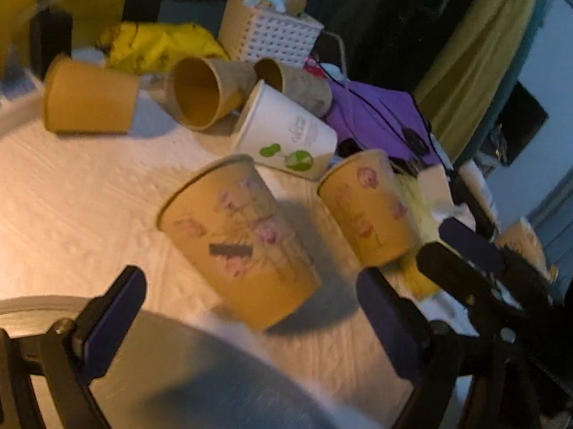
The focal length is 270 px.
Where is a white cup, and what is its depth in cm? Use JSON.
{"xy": [287, 130], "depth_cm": 21.0}
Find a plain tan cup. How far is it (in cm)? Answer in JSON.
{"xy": [90, 98], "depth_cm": 17.8}
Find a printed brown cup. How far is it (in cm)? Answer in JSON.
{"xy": [300, 84], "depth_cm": 26.0}
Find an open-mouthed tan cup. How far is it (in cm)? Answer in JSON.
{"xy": [206, 90], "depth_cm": 24.8}
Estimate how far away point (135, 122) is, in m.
0.236
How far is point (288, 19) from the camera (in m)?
0.253
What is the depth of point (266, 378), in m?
0.134
